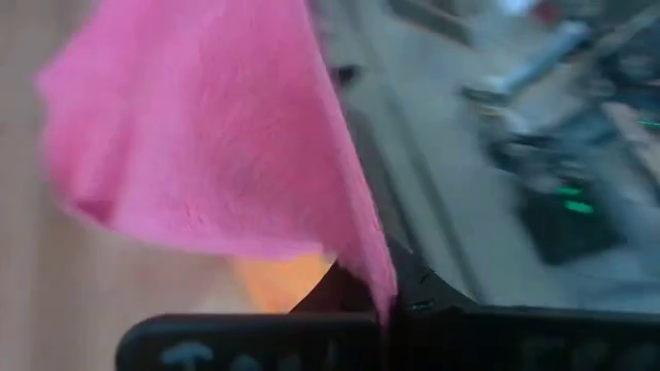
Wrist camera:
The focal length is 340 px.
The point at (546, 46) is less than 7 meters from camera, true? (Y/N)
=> Y
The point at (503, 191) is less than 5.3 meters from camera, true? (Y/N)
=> Y
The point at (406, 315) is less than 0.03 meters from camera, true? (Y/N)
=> N
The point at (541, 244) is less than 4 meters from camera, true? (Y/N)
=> Y
